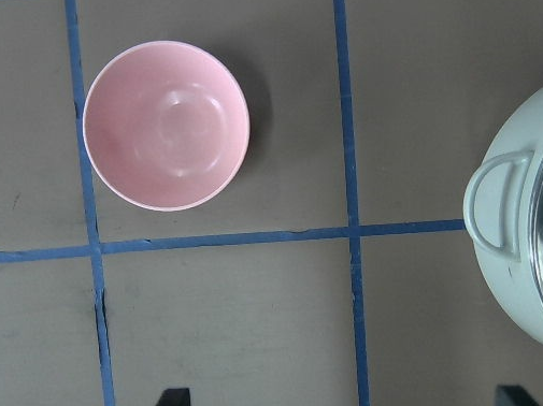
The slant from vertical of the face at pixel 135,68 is 31°.
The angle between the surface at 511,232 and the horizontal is 70°.
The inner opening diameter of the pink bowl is 12.5 cm.
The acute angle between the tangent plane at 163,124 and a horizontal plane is 9°.
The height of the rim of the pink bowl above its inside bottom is 4.7 cm.
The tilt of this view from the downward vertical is 7°.
